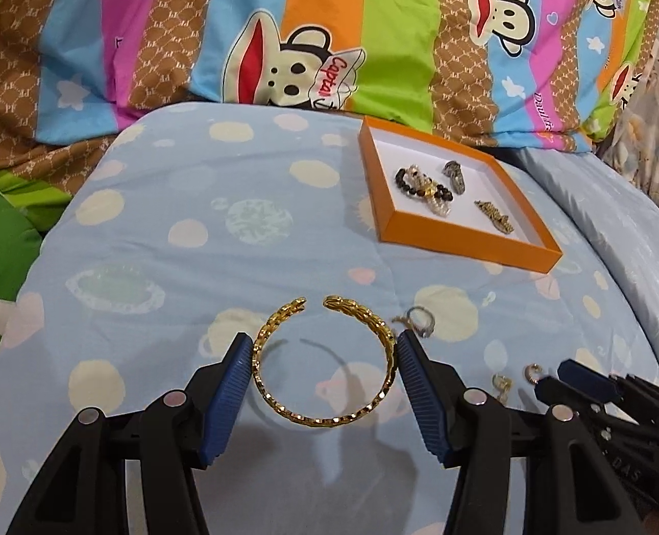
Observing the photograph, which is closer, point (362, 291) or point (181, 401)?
point (181, 401)

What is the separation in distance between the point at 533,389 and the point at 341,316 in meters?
0.16

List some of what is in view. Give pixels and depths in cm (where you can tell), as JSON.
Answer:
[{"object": "orange tray", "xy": [471, 235], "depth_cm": 24.6}, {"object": "gold bangle", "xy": [325, 365]}]

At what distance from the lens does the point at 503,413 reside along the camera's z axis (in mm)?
67

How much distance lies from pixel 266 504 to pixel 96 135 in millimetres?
499

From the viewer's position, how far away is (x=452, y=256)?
26.1cm

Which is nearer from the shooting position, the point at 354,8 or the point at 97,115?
the point at 97,115

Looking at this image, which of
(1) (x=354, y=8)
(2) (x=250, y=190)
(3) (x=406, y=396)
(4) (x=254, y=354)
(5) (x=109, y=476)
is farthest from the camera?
(1) (x=354, y=8)

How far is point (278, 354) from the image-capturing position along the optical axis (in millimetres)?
169

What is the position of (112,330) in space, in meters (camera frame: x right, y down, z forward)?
(-0.125, 0.038, 0.148)

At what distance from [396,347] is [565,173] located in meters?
0.59

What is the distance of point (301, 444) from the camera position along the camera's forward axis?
138 millimetres

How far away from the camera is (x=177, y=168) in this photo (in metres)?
0.26

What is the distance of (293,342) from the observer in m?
0.18

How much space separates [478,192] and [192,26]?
1.615 feet

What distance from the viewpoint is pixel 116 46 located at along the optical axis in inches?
12.53

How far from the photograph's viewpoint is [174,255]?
19.4cm

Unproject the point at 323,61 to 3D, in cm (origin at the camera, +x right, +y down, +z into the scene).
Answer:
(-0.7, -31.5, 40.8)
